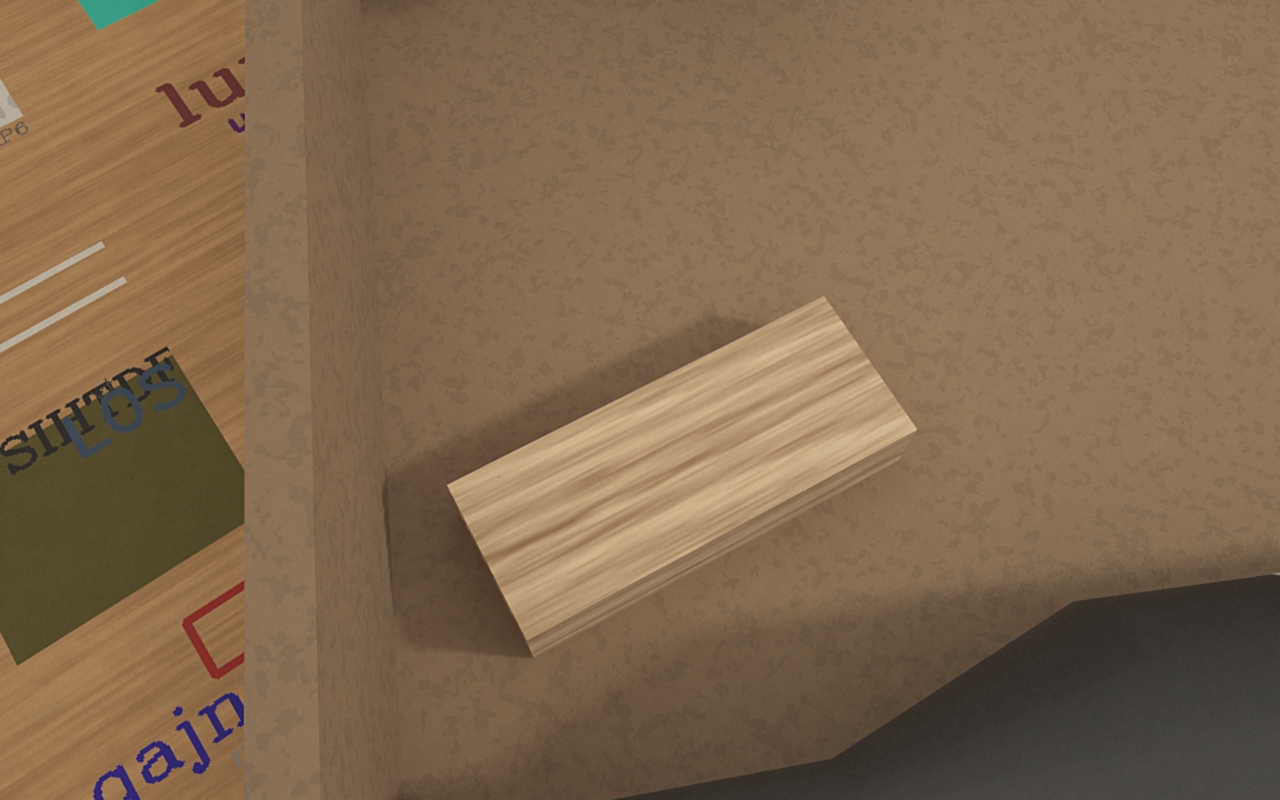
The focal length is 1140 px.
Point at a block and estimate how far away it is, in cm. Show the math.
Location: (680, 473)
Endpoints: (490, 571), (877, 373)
Size in the image = sqrt((877 - 490)**2 + (571 - 373)**2) = 435 px
True size ~ 9.8 cm
Distance from the camera = focal length * true size / size in the image = 1140 * 9.8 / 435 = 25.7 cm
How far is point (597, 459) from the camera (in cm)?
25.2
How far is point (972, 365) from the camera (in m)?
0.284
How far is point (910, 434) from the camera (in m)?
0.257
